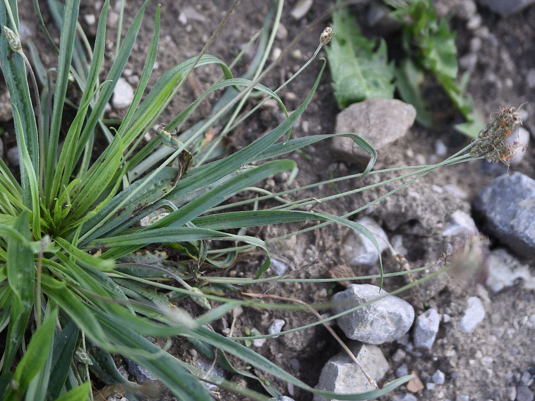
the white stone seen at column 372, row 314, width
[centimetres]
Around 3 centimetres.
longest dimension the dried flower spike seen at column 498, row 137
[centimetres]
Around 3 centimetres.
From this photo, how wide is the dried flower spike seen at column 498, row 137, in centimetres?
Around 2 centimetres.
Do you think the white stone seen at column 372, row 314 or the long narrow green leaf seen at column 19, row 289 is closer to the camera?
The long narrow green leaf.
